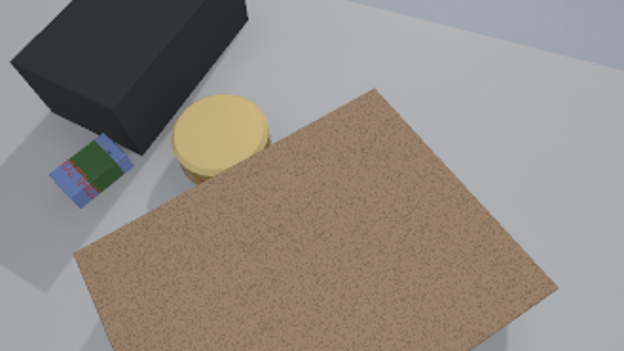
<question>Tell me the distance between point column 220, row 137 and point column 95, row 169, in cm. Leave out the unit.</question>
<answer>11.3</answer>
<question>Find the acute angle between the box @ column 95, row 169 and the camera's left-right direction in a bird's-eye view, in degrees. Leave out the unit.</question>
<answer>47</answer>
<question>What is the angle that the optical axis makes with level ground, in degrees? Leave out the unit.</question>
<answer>61</answer>
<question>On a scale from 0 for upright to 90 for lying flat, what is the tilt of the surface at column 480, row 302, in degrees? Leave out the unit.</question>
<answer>90</answer>
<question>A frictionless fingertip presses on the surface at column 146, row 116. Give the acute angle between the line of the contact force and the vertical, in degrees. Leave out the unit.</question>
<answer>90</answer>
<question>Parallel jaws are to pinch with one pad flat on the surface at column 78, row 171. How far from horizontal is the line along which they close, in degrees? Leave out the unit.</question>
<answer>90</answer>
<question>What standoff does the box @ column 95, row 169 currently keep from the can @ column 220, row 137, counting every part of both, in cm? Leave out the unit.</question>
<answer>4.3</answer>
